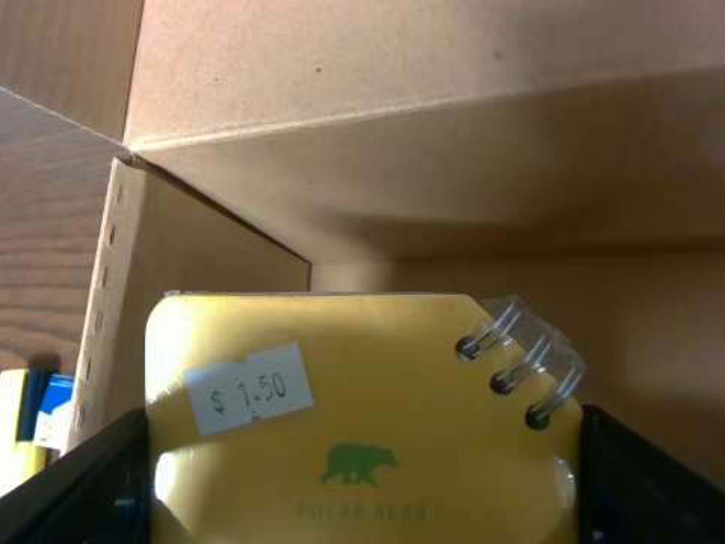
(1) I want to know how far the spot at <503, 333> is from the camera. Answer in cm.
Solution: It's roughly 8.5 cm from the lens.
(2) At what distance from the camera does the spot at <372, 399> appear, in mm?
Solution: 84 mm or so.
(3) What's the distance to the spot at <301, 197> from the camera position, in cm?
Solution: I'd say 13.8 cm.
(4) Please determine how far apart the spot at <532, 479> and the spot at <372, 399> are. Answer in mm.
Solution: They're about 30 mm apart.
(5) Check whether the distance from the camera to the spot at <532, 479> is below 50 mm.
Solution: no
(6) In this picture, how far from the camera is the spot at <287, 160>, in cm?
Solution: Somewhere near 11.8 cm.
